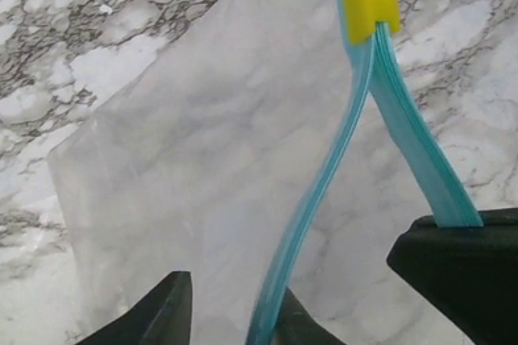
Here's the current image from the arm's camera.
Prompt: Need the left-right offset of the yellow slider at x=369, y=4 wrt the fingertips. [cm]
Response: Right 3.2 centimetres.

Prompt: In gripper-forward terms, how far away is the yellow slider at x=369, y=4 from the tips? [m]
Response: Around 0.023 metres.

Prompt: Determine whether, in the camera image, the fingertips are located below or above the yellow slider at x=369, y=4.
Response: Below.

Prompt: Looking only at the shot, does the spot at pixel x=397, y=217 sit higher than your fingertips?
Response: Yes.

